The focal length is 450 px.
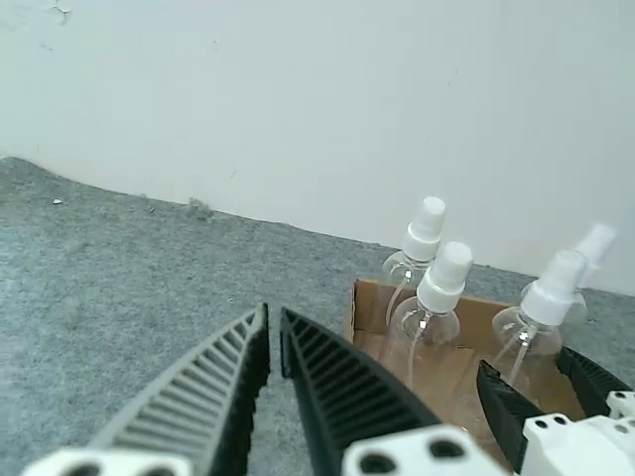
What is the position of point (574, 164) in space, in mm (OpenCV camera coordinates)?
(256, -75, 444)

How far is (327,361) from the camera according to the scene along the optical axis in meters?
0.10

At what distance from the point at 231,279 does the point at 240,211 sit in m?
0.12

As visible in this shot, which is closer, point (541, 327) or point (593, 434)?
point (593, 434)

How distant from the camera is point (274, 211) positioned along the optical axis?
1.721ft

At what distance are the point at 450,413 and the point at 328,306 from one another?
0.451 feet

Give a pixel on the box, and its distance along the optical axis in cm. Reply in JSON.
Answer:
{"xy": [361, 308], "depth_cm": 37.6}

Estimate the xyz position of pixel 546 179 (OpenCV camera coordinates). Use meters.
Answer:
(0.234, -0.061, 0.457)

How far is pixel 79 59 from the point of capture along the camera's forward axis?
470 millimetres

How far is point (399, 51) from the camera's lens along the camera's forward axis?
16.40 inches

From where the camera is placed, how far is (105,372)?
322mm

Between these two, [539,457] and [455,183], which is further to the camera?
[455,183]

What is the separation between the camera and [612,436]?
0.677 ft

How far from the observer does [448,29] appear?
15.78 inches

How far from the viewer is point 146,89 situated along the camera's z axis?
0.47m

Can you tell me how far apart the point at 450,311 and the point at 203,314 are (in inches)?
8.40

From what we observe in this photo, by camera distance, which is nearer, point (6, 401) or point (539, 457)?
point (539, 457)

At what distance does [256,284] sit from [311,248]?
0.09 metres
